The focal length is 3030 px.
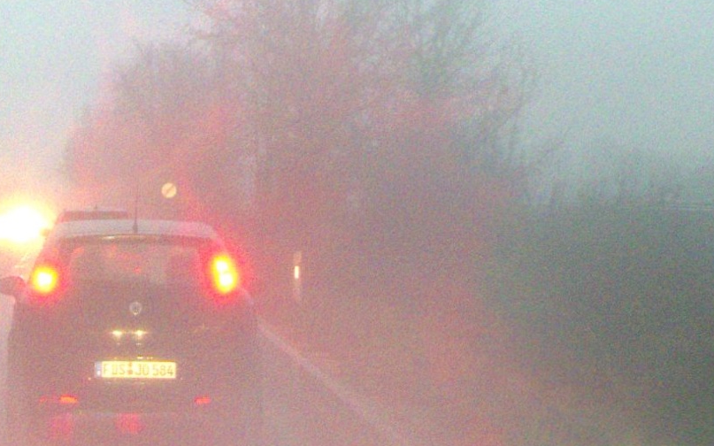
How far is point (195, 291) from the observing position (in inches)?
733

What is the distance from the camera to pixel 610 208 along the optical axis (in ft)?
130

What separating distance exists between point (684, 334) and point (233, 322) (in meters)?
16.2

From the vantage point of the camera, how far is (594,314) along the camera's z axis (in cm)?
3587

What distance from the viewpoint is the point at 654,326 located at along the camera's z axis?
3602 centimetres

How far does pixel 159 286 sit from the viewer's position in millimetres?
18569

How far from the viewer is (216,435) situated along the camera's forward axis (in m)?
18.5

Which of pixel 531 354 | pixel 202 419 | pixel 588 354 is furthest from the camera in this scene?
pixel 531 354

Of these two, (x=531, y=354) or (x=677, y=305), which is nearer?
(x=677, y=305)

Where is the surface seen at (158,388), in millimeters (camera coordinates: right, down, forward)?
(-1214, 1007, 18526)

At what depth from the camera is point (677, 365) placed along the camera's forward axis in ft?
111

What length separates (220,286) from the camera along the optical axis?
18.7 metres

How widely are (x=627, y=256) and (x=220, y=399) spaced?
20.2 metres

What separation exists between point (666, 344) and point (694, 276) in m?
1.71

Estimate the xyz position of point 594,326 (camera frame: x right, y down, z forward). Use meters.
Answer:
(2.79, 1.21, 35.89)

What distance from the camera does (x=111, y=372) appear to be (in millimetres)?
18528

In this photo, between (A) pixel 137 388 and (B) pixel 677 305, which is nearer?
(A) pixel 137 388

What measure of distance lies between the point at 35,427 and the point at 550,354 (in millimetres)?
22593

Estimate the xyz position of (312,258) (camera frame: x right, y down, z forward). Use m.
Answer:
(-0.67, 0.54, 45.91)

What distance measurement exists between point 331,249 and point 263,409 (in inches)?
1083

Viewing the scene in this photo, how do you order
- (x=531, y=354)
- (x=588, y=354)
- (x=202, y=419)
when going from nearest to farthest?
1. (x=202, y=419)
2. (x=588, y=354)
3. (x=531, y=354)

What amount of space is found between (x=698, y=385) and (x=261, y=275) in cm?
1564
